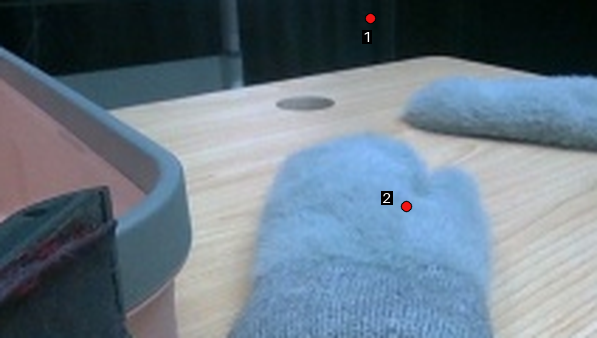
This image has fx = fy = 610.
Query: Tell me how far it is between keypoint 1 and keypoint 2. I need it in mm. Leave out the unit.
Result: 2374
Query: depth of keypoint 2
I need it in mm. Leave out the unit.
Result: 247
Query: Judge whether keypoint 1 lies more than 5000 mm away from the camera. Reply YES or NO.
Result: NO
